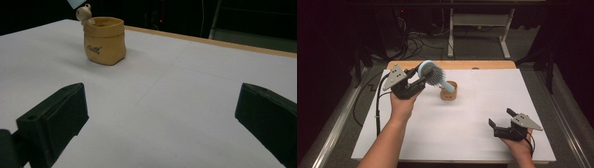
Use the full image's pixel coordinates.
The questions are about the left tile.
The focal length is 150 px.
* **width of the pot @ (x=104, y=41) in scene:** 0.078 metres
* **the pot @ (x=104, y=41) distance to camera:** 0.274 metres
